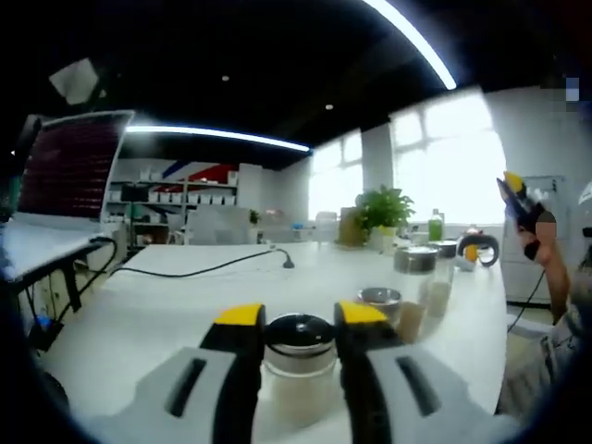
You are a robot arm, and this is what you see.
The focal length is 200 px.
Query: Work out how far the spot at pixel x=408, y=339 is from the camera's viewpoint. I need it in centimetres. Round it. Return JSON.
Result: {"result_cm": 17}
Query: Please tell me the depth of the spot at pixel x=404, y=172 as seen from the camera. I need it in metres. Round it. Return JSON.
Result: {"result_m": 2.53}
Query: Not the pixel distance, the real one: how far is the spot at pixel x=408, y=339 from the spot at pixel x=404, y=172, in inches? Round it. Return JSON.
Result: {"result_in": 113}
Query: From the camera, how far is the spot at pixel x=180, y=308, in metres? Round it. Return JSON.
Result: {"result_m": 0.25}
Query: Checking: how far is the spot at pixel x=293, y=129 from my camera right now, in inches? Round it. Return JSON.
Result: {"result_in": 155}
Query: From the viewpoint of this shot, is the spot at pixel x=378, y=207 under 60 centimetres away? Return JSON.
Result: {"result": false}
